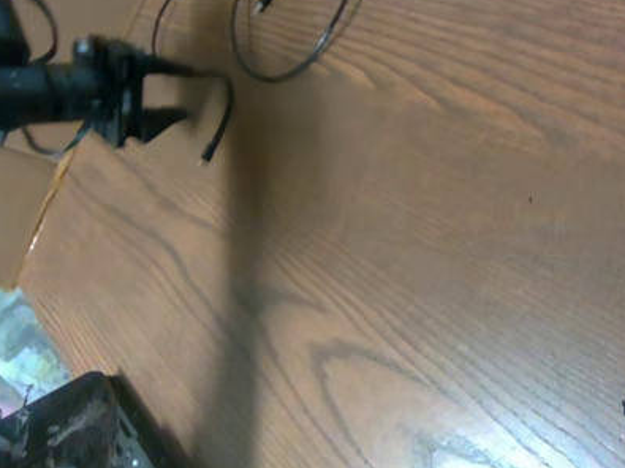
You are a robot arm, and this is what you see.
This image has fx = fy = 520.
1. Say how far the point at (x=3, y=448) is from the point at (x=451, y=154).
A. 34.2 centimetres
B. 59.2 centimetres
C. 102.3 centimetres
A. 34.2 centimetres
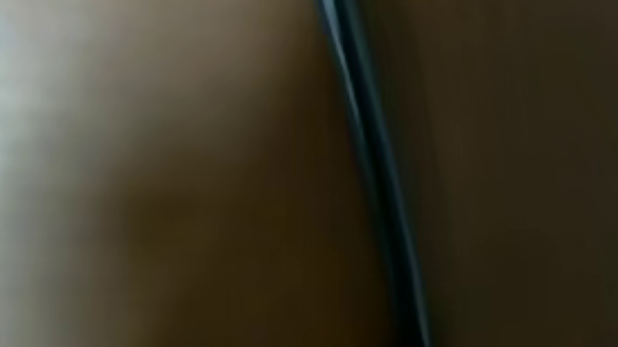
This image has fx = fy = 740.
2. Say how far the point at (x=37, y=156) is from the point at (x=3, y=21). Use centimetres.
1.4 centimetres
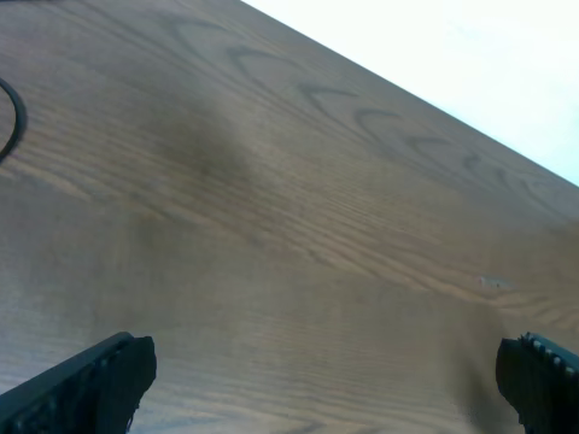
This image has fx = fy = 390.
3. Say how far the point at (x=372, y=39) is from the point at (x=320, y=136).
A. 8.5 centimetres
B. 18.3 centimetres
B. 18.3 centimetres
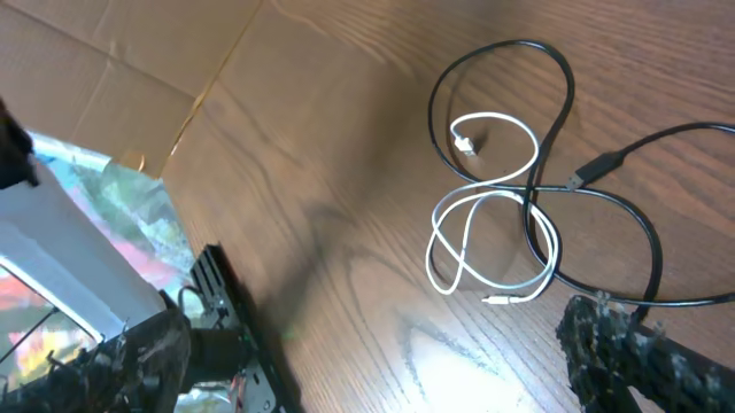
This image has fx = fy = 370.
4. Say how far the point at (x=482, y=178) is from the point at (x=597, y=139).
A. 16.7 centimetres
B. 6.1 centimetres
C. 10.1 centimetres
C. 10.1 centimetres
